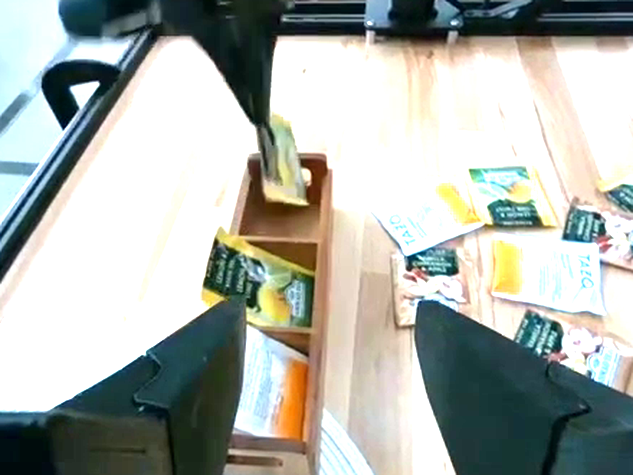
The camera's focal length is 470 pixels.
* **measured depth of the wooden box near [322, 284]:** 14 inches
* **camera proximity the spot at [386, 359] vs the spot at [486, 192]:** The spot at [386, 359]
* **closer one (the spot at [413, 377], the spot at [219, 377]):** The spot at [219, 377]
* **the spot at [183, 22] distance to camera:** 10 inches
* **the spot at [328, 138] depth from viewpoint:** 20 inches
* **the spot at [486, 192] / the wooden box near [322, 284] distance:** 8 inches
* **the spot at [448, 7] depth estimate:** 25 inches
